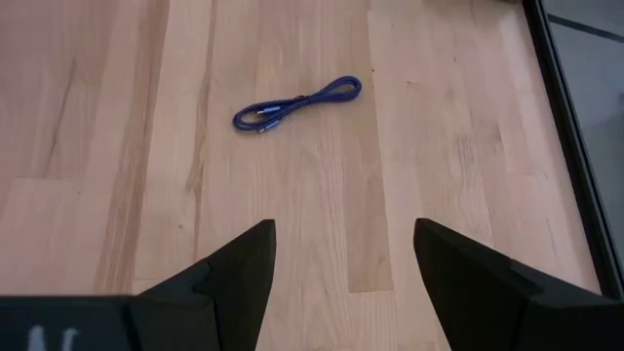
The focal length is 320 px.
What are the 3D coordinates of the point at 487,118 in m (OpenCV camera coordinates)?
(0.231, -0.080, 0.422)

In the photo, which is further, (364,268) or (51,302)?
(364,268)

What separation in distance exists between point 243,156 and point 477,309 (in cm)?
26.3

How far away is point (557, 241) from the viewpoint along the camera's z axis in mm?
397

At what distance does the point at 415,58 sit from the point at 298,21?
6.25 inches

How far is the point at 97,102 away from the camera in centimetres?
28.3

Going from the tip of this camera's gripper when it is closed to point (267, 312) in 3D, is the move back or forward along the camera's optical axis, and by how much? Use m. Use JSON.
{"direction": "forward", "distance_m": 0.164}

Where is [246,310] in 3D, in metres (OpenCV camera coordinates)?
(-0.016, 0.032, 0.076)

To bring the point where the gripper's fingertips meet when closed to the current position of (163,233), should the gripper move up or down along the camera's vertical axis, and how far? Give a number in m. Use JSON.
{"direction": "down", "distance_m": 0.028}

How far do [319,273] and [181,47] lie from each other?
0.863 feet

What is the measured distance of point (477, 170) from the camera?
39.1cm

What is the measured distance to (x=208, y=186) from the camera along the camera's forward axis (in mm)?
290

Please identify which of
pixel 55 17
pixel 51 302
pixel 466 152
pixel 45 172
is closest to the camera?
pixel 51 302

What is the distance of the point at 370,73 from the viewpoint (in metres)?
0.39

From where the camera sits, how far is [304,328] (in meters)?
0.28

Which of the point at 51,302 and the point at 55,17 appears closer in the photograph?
the point at 51,302

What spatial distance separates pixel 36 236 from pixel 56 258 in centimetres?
2.3

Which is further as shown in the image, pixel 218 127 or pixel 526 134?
pixel 526 134

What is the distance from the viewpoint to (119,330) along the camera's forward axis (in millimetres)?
37

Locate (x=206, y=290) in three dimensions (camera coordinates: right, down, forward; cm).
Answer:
(-2.1, 2.1, 6.1)

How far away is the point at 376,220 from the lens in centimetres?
33.0

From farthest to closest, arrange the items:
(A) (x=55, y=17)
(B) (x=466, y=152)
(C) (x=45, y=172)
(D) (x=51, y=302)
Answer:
(B) (x=466, y=152), (A) (x=55, y=17), (C) (x=45, y=172), (D) (x=51, y=302)

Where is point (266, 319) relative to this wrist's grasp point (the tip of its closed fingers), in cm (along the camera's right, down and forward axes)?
(-5.1, 10.2, 16.3)

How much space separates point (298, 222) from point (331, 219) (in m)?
0.03

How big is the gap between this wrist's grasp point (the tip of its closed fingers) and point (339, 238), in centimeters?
20.8

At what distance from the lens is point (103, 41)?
0.30 metres

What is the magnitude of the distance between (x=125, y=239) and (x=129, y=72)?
15.7 cm
